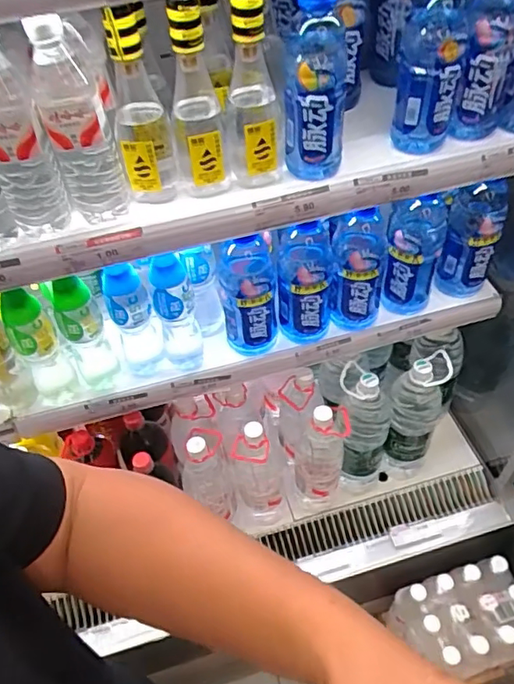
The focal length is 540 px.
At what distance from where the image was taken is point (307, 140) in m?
0.664

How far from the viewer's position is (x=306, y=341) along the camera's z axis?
0.934 meters

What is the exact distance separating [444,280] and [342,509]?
1.694 ft

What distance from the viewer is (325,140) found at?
0.659 m

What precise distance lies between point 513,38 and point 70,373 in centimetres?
77.5

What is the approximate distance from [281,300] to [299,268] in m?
0.091

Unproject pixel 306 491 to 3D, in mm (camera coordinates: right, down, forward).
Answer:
(98, 301, 1085)

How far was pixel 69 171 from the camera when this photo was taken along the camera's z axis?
60.7 cm

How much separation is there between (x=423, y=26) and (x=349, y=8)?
130mm

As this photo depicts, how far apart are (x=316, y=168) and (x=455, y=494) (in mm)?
815

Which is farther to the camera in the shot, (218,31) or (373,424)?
(373,424)

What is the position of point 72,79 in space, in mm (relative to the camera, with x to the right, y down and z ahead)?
(-185, -265, 550)

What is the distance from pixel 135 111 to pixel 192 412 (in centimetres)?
53.3

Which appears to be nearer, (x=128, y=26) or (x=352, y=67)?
(x=128, y=26)

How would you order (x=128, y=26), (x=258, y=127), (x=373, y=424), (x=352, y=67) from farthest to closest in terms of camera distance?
(x=373, y=424), (x=352, y=67), (x=258, y=127), (x=128, y=26)

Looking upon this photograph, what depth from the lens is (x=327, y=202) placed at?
69.4 centimetres

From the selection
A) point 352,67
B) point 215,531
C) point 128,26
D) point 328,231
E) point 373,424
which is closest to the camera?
point 215,531

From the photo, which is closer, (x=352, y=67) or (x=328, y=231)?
(x=352, y=67)

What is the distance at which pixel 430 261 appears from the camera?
87.6 cm

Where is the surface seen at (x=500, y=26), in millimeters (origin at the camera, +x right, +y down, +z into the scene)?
(286, -371, 651)

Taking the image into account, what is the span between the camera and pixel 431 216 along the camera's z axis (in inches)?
33.91

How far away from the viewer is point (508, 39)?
0.644 m

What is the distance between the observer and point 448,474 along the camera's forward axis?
1.188 meters
